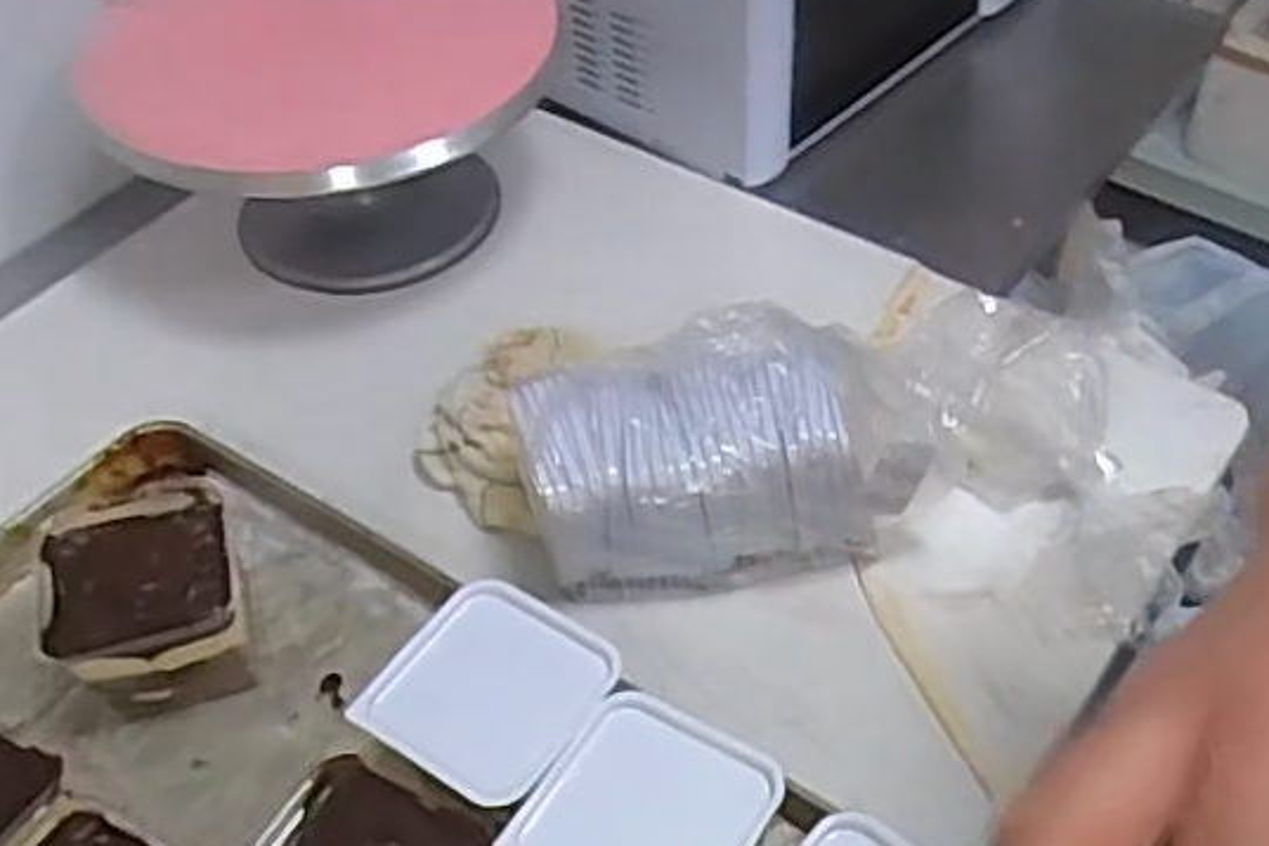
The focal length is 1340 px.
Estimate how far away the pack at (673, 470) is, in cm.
73.2
